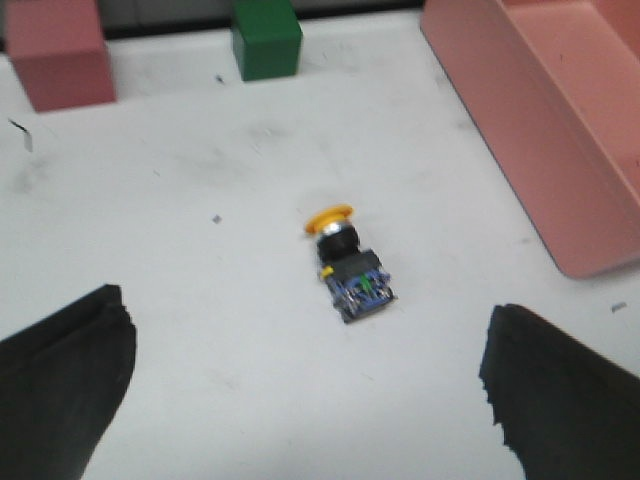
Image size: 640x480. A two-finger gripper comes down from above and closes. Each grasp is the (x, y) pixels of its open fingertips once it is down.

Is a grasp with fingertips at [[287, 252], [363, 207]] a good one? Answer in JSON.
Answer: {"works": true}

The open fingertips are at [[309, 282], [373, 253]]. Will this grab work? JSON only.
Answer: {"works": true}

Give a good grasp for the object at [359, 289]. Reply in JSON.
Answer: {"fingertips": [[305, 285], [378, 252]]}

